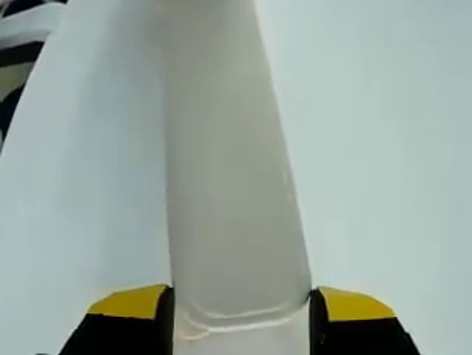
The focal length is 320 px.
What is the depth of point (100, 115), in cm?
18.6
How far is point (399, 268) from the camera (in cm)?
14.9
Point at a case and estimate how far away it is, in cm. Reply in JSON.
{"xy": [225, 130], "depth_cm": 13.8}
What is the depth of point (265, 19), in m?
0.24
